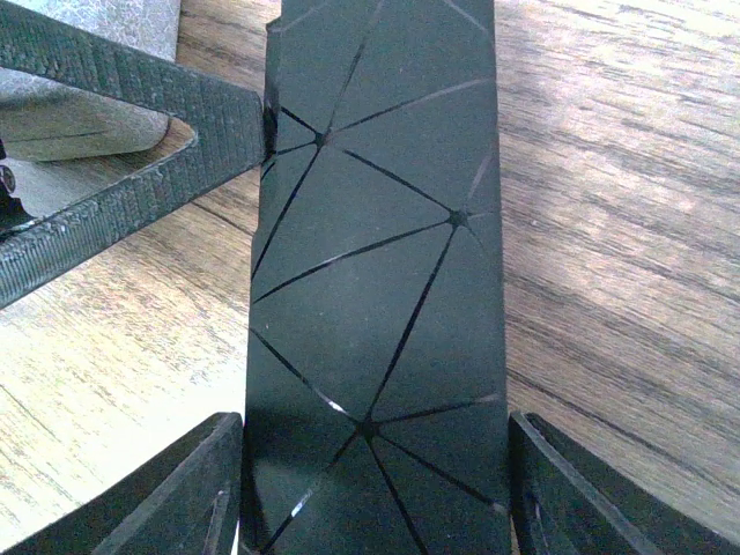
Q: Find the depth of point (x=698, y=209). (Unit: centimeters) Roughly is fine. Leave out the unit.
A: 10
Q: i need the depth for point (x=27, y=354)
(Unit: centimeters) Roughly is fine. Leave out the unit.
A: 15
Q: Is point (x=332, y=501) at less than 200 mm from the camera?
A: yep
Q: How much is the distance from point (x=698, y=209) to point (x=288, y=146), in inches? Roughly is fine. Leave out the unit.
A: 4
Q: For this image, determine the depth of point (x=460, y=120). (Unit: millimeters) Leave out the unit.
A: 85
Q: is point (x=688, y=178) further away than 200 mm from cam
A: nope
